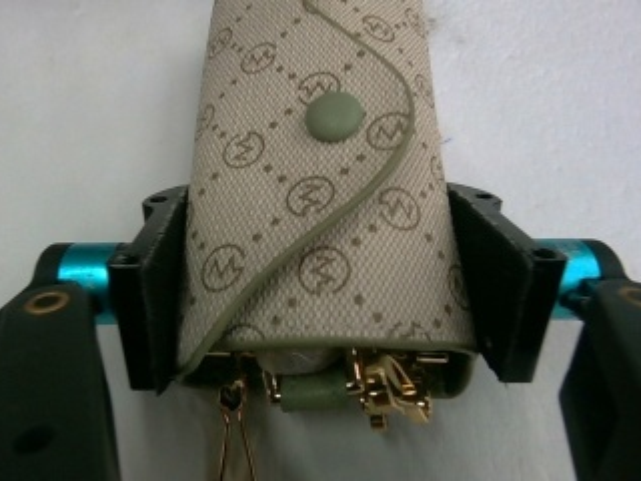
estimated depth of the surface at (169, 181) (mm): 117
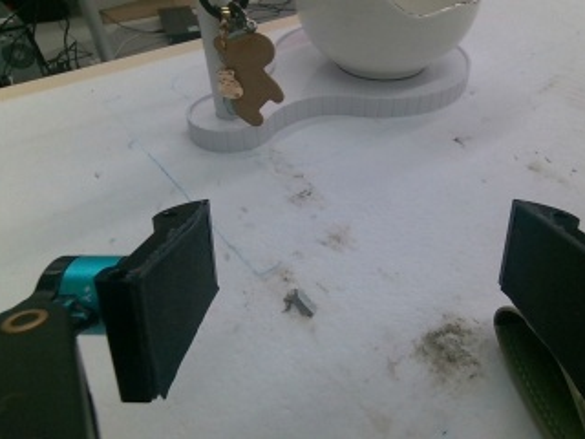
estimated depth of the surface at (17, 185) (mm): 238
